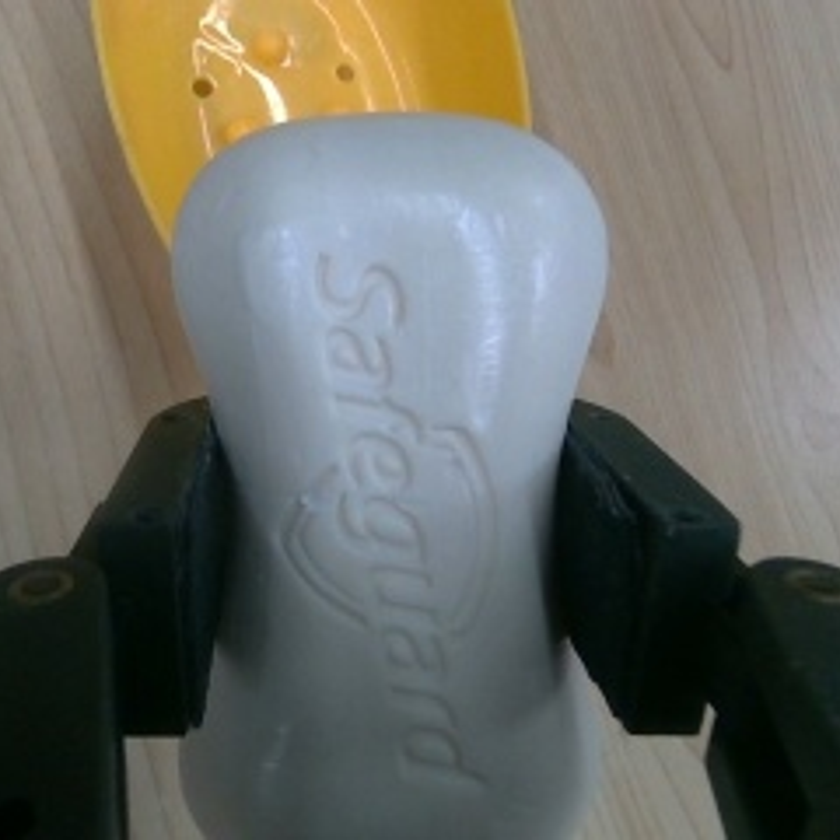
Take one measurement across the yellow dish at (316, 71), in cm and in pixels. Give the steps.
Physical size ≈ 9.9 cm
Edges: (117, 124), (521, 53)
Apparent size = √((521 − 117)² + (124 − 53)²) = 410 px
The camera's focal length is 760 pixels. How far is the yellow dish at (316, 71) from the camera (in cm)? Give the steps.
Distance = focal length × physical size ÷ apparent size = 760 × 9.9 ÷ 410 = 18.4 cm
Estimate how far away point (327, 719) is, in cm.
7.1
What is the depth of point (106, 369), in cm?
17.9
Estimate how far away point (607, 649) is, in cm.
7.3
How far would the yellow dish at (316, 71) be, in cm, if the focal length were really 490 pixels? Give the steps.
Distance = focal length × physical size ÷ apparent size = 490 × 9.9 ÷ 410 = 11.8 cm
